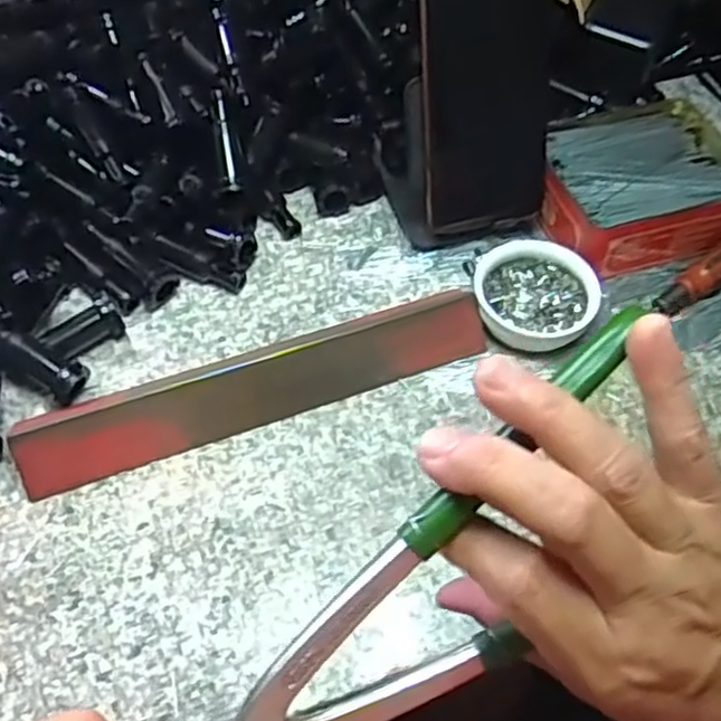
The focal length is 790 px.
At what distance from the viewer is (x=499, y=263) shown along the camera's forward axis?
486 mm

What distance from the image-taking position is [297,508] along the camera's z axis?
0.410 meters

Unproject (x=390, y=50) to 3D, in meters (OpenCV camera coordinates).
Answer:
(0.022, -0.224, 0.582)

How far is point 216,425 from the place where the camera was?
0.437m

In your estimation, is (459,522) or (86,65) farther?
(86,65)

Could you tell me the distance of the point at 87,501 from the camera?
0.411 meters

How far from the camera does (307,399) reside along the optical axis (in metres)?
0.448

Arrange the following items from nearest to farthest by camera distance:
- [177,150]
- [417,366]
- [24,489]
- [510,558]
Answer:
1. [510,558]
2. [24,489]
3. [417,366]
4. [177,150]

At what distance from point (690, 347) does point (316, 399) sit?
0.229 metres

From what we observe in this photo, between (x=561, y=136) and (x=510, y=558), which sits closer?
(x=510, y=558)

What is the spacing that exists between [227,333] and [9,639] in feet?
0.652

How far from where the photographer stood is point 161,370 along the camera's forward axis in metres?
0.460

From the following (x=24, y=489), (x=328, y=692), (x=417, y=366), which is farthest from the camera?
(x=417, y=366)

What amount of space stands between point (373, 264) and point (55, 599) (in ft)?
0.878

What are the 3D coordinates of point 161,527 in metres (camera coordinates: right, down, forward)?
(-0.100, 0.085, 0.403)

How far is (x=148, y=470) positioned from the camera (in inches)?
16.63

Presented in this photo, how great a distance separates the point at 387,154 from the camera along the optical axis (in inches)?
21.69

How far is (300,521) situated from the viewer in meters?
0.405

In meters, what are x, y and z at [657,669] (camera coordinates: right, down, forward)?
(0.083, 0.086, 0.214)

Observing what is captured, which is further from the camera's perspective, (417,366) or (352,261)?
(352,261)

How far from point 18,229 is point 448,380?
0.844 ft

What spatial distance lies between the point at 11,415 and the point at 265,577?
17.3cm

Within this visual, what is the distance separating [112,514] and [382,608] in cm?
14.5
